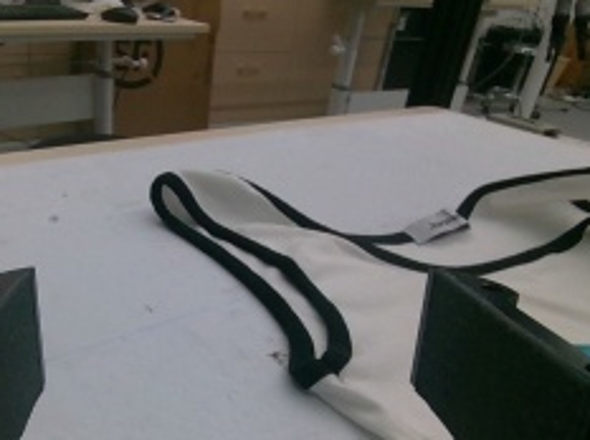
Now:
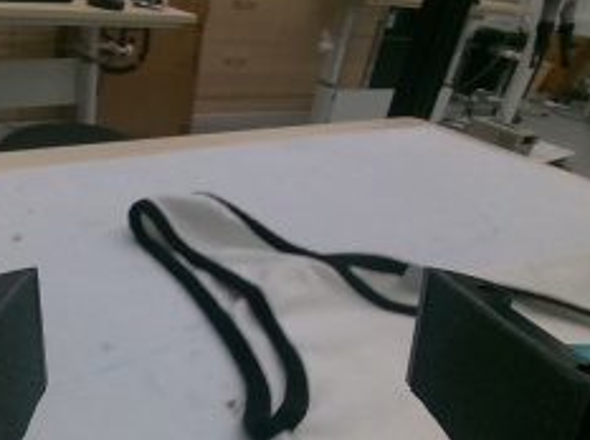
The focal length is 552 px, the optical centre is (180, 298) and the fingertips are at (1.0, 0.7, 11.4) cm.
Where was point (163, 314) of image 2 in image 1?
[200, 280]
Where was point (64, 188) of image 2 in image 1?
[94, 175]
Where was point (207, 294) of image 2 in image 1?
[240, 263]
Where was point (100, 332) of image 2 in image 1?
[141, 296]
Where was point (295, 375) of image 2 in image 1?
[335, 327]
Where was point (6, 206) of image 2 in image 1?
[41, 191]
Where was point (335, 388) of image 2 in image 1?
[377, 338]
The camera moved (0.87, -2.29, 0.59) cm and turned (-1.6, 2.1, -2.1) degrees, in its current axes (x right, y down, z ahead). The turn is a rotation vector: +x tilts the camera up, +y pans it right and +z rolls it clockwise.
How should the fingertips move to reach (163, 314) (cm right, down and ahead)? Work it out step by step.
Same point in image 1: (200, 280)
Lens distortion: small
Corrected for the turn = (200, 280) rotated by (1.6, -2.1, 2.1) degrees = (181, 265)
Parallax in y = 265 - 314 = -49 px
Pixels from centre = 265 - 298 = -33 px
Depth = (focal length · move down - pixels from centre · move ahead) / parallax = (552 · (-2.29) - (-33) · 0.59) / (-49) = (-1264.08 - (-19.47)) / (-49) = -1244.61 / (-49) = 25.4 cm
Right of the camera = (x - centre x) · depth / focal length = (163 - 180) · 25.4 / 552 = -0.8 cm
Down from the camera = (y - centre y) · depth / focal length = (314 - 298) · 25.4 / 552 = 0.7 cm
From the fingertips = (right, down, depth) - fingertips = (-0.8, 0.7, 25.4) - (1.0, 0.7, 11.4) = (-1.8, 0.0, 14.0) cm
Between the fingers? no
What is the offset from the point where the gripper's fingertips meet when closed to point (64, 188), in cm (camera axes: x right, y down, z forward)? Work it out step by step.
Same point in image 1: (94, 175)
Lens distortion: small
Corrected for the turn = (94, 175) rotated by (1.6, -2.1, 2.1) degrees = (77, 154)
Parallax in y = 154 - 188 = -34 px
Pixels from centre = 154 - 298 = -144 px
Depth = (focal length · move down - pixels from centre · move ahead) / parallax = (552 · (-2.29) - (-144) · 0.59) / (-34) = (-1264.08 - (-84.96)) / (-34) = -1179.12 / (-34) = 34.7 cm
Right of the camera = (x - centre x) · depth / focal length = (64 - 180) · 34.7 / 552 = -7.3 cm
Down from the camera = (y - centre y) · depth / focal length = (188 - 298) · 34.7 / 552 = -6.9 cm
From the fingertips = (right, down, depth) - fingertips = (-7.3, -6.9, 34.7) - (1.0, 0.7, 11.4) = (-8.3, -7.6, 23.3) cm
Between the fingers? no
